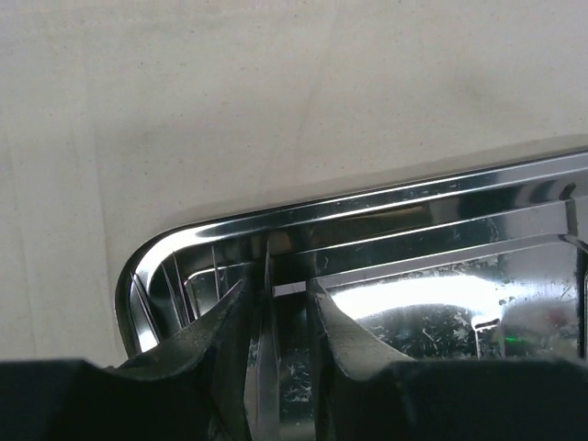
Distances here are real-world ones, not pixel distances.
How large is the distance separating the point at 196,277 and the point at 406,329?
0.308 ft

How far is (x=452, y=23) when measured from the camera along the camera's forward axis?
0.140 metres

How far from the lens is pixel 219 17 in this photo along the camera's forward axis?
5.38 inches

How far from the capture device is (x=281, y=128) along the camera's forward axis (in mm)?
144

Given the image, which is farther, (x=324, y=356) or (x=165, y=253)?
(x=165, y=253)

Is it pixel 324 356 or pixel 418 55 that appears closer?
pixel 324 356

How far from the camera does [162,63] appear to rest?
13.8 centimetres

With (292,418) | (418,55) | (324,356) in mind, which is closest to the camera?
(324,356)

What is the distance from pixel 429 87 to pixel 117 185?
13.2 cm

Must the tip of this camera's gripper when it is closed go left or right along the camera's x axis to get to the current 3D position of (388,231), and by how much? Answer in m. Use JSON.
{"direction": "right", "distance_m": 0.045}

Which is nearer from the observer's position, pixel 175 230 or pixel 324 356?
pixel 324 356

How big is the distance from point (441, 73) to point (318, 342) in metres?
0.117

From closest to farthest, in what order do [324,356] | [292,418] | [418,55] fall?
[324,356], [418,55], [292,418]

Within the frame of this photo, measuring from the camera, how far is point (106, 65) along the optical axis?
13.8 cm

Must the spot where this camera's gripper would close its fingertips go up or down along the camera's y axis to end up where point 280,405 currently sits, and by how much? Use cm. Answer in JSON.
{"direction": "down", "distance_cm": 5.8}

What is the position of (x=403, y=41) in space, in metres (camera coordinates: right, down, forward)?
(0.041, -0.072, 0.140)

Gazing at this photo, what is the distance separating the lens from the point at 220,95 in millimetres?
141

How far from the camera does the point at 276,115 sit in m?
0.143

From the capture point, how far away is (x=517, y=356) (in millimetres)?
162

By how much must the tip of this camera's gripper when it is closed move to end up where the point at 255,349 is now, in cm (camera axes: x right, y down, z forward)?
(-1.0, 2.9, 0.3)

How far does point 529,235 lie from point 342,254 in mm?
82

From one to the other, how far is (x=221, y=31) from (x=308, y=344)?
13.1 cm

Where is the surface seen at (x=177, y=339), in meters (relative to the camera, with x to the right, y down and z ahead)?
(-0.029, 0.028, 0.086)

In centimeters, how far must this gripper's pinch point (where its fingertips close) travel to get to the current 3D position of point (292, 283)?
0.5

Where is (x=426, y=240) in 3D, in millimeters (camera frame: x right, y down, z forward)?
(54, 7, 152)

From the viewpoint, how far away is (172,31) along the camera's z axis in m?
0.137

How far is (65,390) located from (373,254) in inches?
5.15
